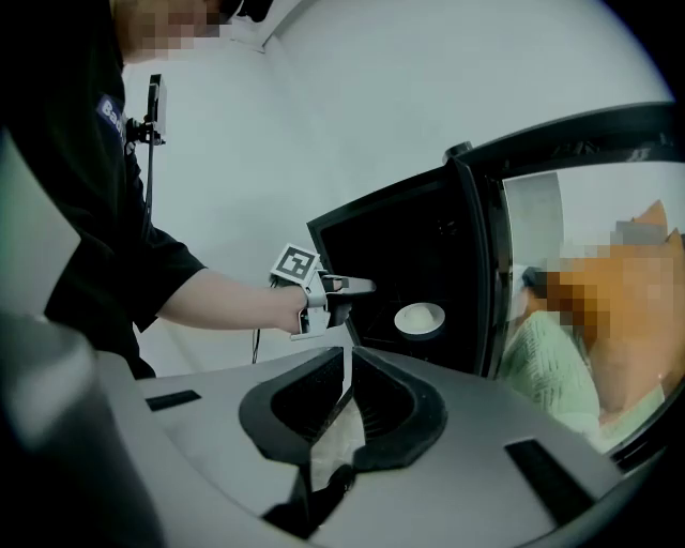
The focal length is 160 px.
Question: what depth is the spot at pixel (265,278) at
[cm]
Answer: It's 64.0 cm away.

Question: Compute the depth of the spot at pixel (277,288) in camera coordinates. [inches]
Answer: It's about 10.2 in away.

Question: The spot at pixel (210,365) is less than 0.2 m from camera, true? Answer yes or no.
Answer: No

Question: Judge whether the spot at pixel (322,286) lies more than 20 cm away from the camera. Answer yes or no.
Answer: Yes

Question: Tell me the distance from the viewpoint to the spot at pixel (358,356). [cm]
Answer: Depth: 9.4 cm.

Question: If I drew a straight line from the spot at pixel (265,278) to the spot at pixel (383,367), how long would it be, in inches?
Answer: I get 26.1 in.

